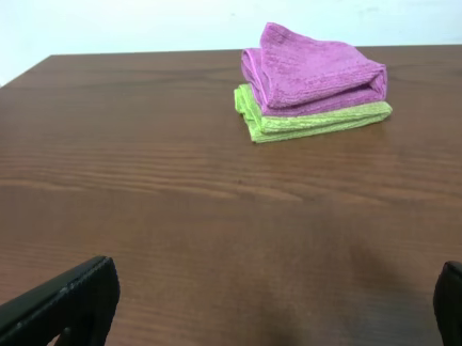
Question: answer left or right: which way must the folded pale green cloth at pixel (315,123) move to be horizontally centred in the image?
Answer: left

Question: is the folded purple cloth at pixel (315,68) on the left of the claw?
Answer: no

Question: In the image, going from the folded pale green cloth at pixel (315,123) to the folded purple cloth at pixel (315,68), is the direction up or down?
Answer: up

